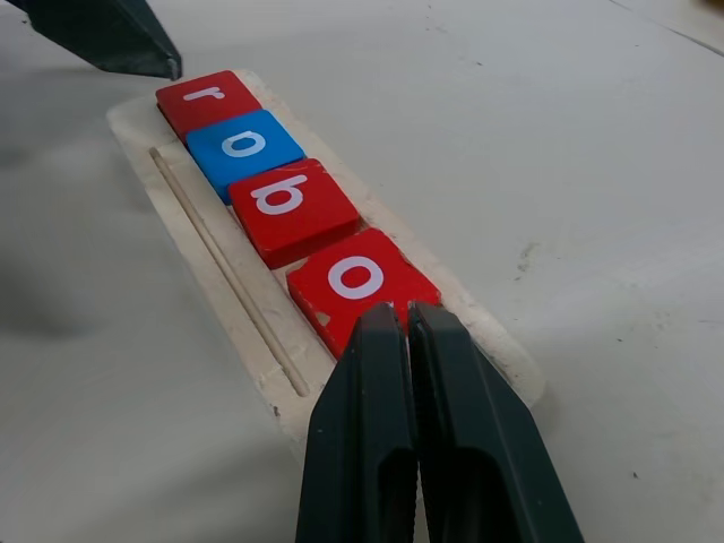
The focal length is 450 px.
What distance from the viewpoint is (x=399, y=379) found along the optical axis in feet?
0.227

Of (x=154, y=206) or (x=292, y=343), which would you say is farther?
(x=154, y=206)

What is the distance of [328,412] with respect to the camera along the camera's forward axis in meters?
0.067

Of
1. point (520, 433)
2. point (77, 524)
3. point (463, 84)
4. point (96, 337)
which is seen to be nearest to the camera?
point (520, 433)

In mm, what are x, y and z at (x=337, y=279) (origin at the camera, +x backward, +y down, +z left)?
(-116, 2, 5)

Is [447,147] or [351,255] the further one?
[447,147]

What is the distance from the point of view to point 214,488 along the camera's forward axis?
0.319ft

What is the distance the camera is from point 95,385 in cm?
11.0

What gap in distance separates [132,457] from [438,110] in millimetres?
159

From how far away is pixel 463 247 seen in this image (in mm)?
138

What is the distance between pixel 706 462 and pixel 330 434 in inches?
3.76

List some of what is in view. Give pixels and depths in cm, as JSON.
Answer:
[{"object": "wooden tray", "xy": [214, 273], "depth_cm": 12.9}]

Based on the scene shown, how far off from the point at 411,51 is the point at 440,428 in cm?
19.2

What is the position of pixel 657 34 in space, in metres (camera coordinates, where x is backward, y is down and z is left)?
(-0.228, -0.124, -0.158)

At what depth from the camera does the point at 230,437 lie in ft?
0.340

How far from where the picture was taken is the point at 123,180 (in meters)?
0.152

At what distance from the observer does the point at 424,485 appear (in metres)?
0.068
